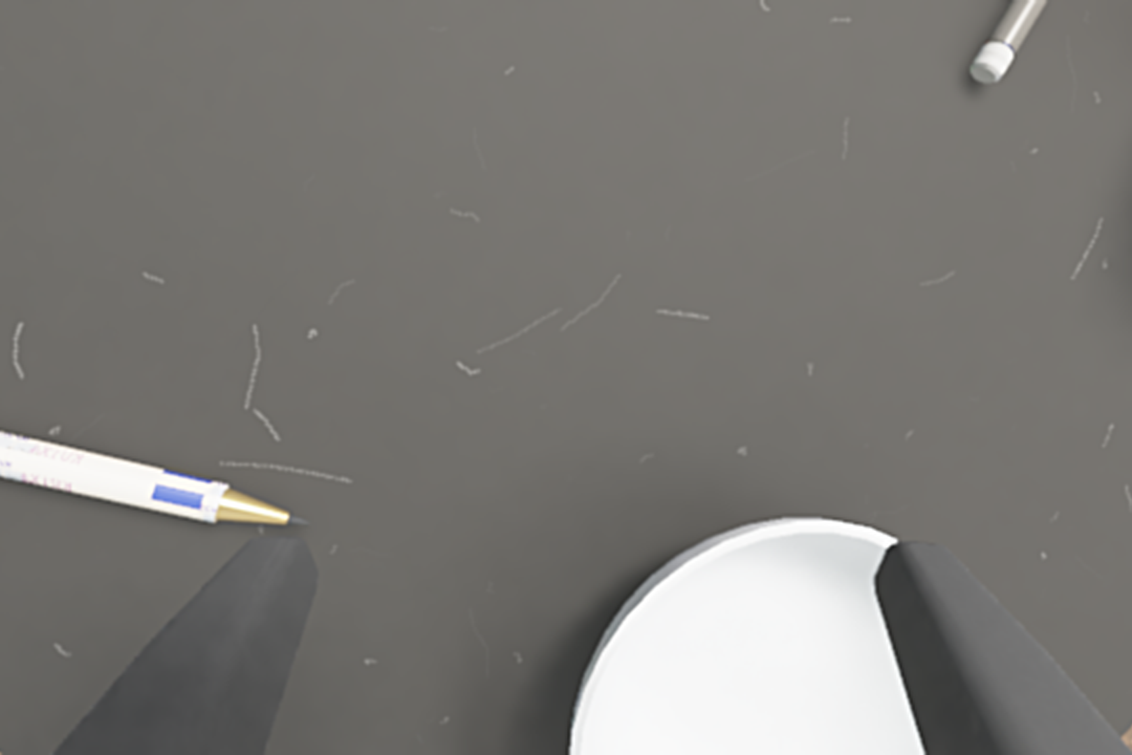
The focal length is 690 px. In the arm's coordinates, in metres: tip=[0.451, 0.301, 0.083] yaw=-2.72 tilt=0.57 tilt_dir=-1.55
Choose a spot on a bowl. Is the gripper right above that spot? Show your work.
Bowl: at (751, 653)
Going straight down, the gripper lands at: (502, 399)
Offset right in the image ~ 0.087 m
Offset up in the image ~ -0.097 m
Image right, in the arm's axes = (cos(yaw), sin(yaw)) = (cos(-2.72), sin(-2.72)) = (-0.912, -0.409)
Image up, in the arm's axes = (-sin(yaw), cos(yaw)) = (0.409, -0.912)
Move = offset right * image right + offset up * image up = 0.087 * (-0.912, -0.409) + (-0.097) * (0.409, -0.912) = (-0.119, 0.053) m
Target = tip + move = (0.451, 0.301) + (-0.119, 0.053) = (0.332, 0.354) m
Distance to move = sqrt((-0.119)**2 + 0.053**2) = 0.130 m
Lined up (within 0.02 m)? 0.130 >= 0.02, so no
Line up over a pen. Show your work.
Pen: at (86, 472)
Going straight down, the gripper lands at: (502, 399)
Offset right in the image ~ -0.112 m
Offset up in the image ~ -0.013 m
Image right, in the arm's axes = (cos(yaw), sin(yaw)) = (cos(-2.72), sin(-2.72)) = (-0.912, -0.409)
Image up, in the arm's axes = (-sin(yaw), cos(yaw)) = (0.409, -0.912)
Move = offset right * image right + offset up * image up = -0.112 * (-0.912, -0.409) + (-0.013) * (0.409, -0.912) = (0.097, 0.058) m
Target = tip + move = (0.451, 0.301) + (0.097, 0.058) = (0.548, 0.359) m
Distance to move = sqrt(0.097**2 + 0.058**2) = 0.113 m
Lined up to begin with (within 0.02 m)? 0.113 >= 0.02, so no
